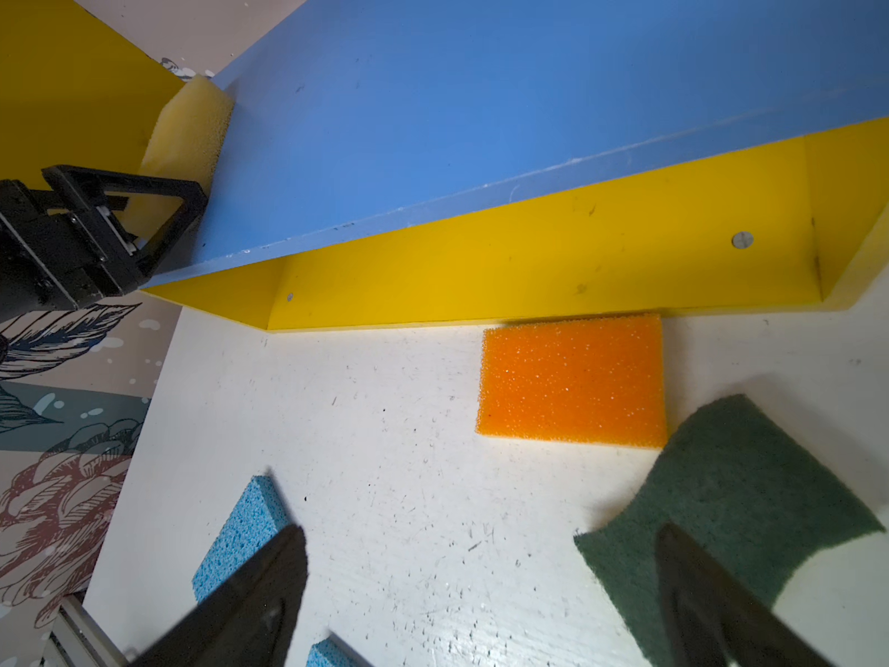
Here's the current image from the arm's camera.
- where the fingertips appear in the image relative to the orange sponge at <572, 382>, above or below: Below
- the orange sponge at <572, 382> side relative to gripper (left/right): Right
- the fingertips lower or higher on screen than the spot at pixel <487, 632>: Higher
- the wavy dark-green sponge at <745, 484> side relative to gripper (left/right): Right
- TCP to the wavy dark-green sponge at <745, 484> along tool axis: 60 mm
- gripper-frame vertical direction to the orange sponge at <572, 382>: Down
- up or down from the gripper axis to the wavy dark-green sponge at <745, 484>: Down
